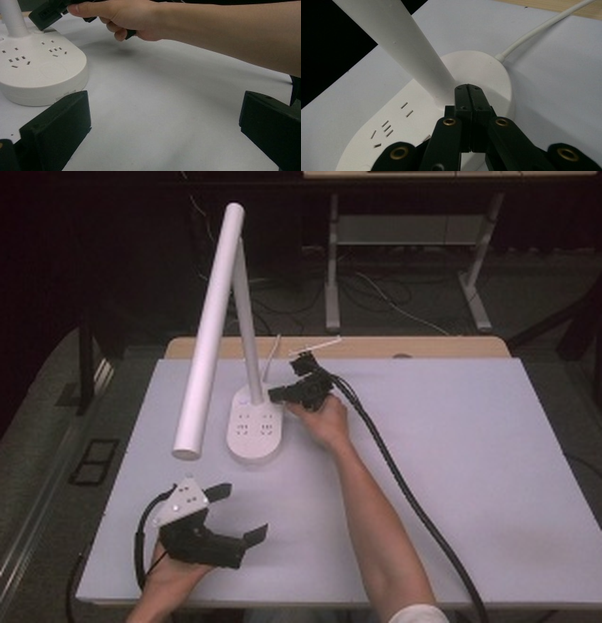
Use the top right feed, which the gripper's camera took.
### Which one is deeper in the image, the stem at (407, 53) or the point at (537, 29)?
It would be the point at (537, 29).

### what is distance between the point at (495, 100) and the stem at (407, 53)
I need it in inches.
That's roughly 2.8 in.

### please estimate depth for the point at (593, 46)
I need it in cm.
Looks like 13.6 cm.

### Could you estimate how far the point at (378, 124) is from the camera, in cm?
That's 14.9 cm.

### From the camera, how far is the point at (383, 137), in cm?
Roughly 13.8 cm from the viewpoint.

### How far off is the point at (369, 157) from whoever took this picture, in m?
Roughly 0.132 m.

